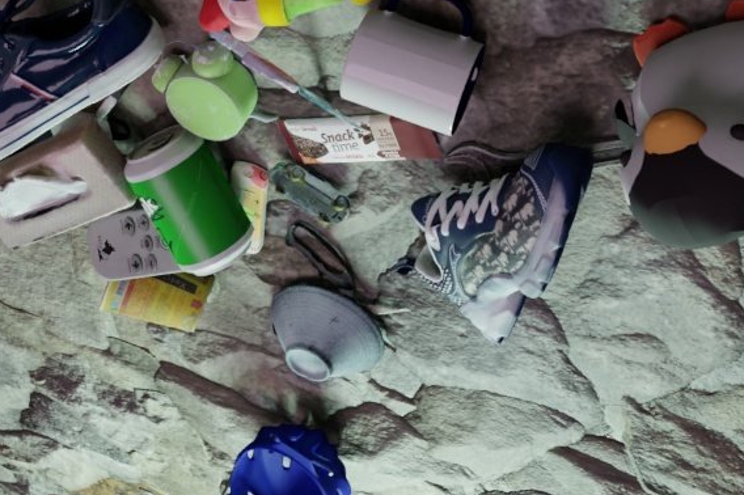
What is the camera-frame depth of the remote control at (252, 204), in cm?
126.0
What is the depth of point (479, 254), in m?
1.008
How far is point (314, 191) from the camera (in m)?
1.174
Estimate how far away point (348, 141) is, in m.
1.114
